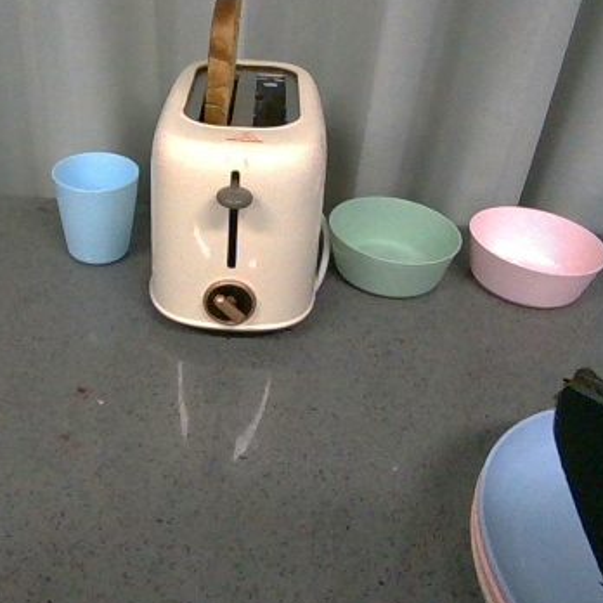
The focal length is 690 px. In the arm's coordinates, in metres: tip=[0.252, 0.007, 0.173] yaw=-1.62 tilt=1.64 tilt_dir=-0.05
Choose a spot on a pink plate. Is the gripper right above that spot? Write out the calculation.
Pink plate: pixel (484, 565)
Going straight down, the gripper lands: below the picture
Gap right in the picture ≈ 0.129 m
Gap up in the picture ≈ 0.145 m
Picture right, in the arm's axes = (cos(yaw), sin(yaw)) = (cos(-1.62), sin(-1.62)) = (-0.049, -0.999)
Picture up, in the arm's axes = (-sin(yaw), cos(yaw)) = (0.999, -0.049)
Move = gap right * picture right + gap up * picture up = 0.129 * (-0.049, -0.999) + 0.145 * (0.999, -0.049) = (0.139, -0.136) m
Goal = tip + move = (0.252, 0.007) + (0.139, -0.136) = (0.391, -0.129) m
Distance to move = sqrt(0.139^2 + (-0.136)^2) = 0.194 m
Lined up (within 0.02 m)? 0.194 >= 0.02, so no
